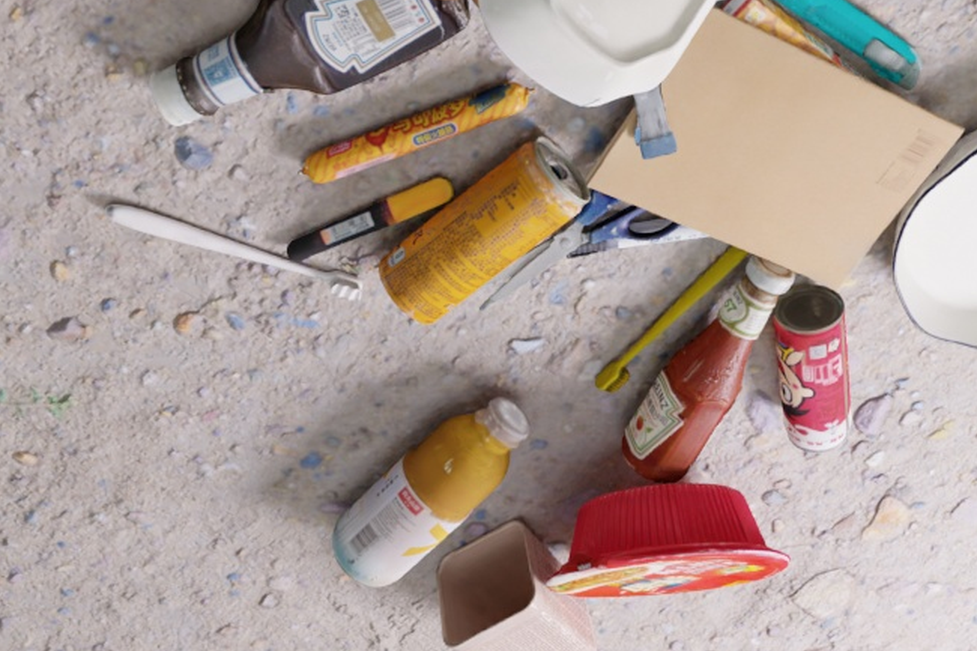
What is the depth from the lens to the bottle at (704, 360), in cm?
103.2
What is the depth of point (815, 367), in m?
1.026
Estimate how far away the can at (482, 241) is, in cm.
92.6
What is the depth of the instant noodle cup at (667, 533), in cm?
109.4
